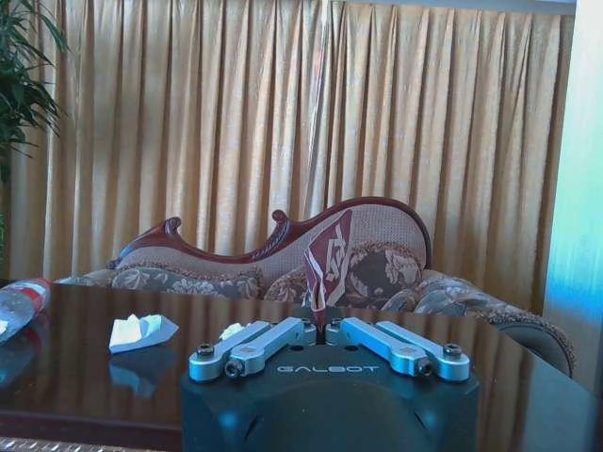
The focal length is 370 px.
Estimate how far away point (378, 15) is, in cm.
243.3
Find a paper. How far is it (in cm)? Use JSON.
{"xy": [135, 333], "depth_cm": 46.9}
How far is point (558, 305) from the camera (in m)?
1.960
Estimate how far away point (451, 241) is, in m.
2.512
